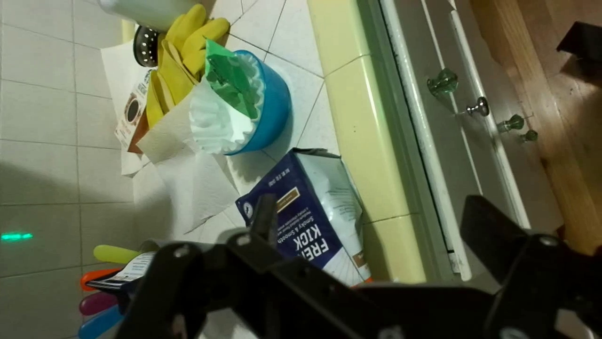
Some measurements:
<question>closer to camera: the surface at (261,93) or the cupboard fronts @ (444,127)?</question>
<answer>surface at (261,93)</answer>
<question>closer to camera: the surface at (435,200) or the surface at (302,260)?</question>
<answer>surface at (302,260)</answer>
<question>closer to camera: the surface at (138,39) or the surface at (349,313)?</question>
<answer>surface at (349,313)</answer>
